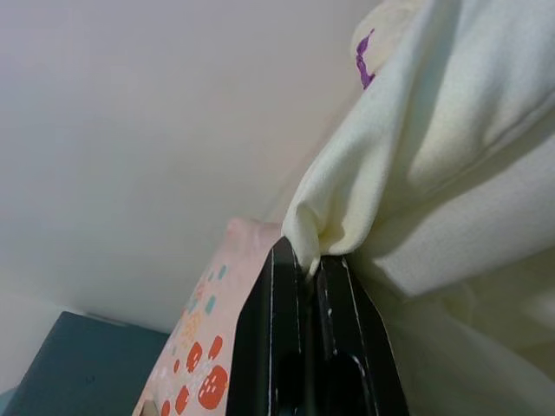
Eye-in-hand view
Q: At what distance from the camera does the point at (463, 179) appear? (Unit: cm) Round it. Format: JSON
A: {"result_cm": 8}
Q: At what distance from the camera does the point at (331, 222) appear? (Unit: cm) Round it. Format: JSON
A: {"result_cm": 9}
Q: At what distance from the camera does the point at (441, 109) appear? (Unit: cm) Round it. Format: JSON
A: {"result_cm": 7}
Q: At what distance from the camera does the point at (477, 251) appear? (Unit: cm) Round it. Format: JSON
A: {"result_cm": 8}
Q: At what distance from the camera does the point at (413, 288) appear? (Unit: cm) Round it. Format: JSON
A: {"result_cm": 9}
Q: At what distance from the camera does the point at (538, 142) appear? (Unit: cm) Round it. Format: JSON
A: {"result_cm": 7}
